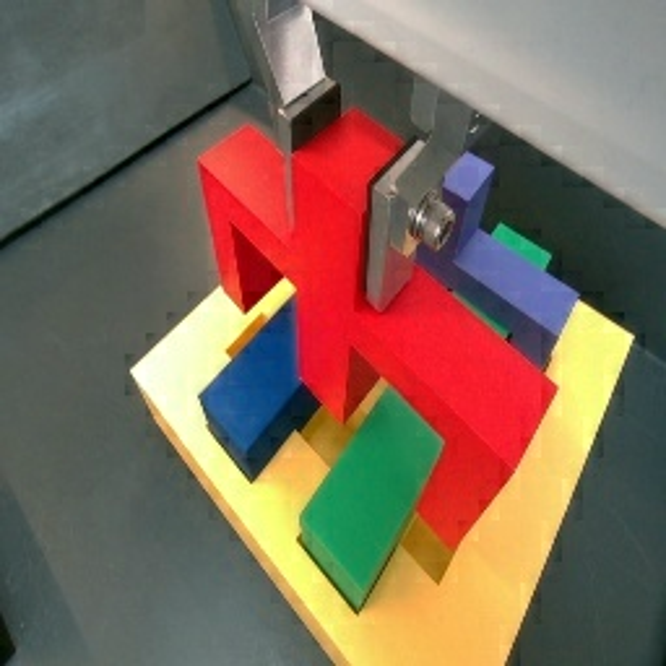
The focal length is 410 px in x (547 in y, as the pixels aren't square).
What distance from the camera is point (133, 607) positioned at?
0.778ft

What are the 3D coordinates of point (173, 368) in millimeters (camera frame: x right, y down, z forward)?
(-95, 17, 252)

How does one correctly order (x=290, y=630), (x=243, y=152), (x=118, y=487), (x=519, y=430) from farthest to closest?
(x=118, y=487) > (x=290, y=630) > (x=243, y=152) > (x=519, y=430)

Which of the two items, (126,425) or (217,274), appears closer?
(126,425)

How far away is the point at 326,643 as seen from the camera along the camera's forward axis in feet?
0.668

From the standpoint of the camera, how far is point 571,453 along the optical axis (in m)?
0.223

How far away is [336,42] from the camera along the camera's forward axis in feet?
1.373

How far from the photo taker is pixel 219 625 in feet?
0.764

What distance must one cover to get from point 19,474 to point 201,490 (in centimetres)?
12.7

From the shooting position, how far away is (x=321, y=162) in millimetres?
130

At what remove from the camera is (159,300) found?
0.348m

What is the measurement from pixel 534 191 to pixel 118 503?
368mm

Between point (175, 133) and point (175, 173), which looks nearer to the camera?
point (175, 173)

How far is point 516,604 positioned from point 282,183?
181 mm

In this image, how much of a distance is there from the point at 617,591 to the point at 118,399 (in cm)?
34.5

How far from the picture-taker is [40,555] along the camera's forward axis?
9.87 inches

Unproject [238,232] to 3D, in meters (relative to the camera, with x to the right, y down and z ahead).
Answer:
(-0.043, -0.036, 0.197)

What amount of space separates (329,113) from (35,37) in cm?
41.8

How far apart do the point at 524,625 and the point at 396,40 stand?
251 millimetres

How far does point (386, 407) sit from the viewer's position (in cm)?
20.9

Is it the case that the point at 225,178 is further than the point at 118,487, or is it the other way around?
the point at 118,487

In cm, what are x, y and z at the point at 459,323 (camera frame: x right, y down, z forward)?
(4.8, -0.2, 14.6)

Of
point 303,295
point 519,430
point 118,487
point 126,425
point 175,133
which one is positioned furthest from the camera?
point 175,133
